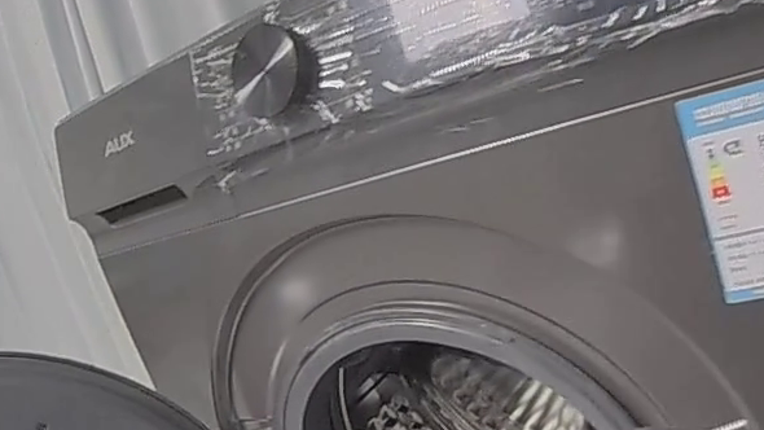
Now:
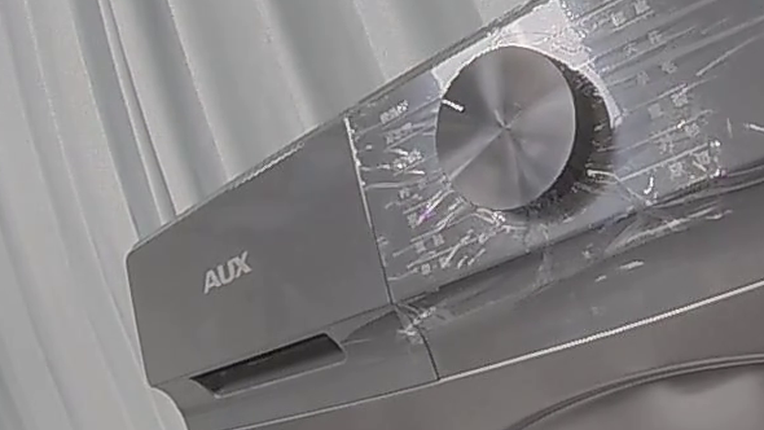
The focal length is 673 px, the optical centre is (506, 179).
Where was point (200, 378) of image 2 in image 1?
[102, 213]
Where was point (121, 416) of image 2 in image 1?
[51, 262]
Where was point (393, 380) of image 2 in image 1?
[213, 216]
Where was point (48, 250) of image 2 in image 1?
out of view
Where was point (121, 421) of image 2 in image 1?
[50, 267]
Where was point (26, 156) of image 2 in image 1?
out of view
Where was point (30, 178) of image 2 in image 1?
out of view
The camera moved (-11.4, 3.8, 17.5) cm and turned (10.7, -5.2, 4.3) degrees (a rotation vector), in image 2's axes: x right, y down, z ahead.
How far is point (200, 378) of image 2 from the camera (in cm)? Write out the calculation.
Same point in image 1: (102, 213)
Lens distortion: too large to triangulate
Depth ≈ 36.5 cm
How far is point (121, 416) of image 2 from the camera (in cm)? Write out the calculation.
Same point in image 1: (51, 262)
Lens distortion: too large to triangulate
Depth ≈ 141.6 cm
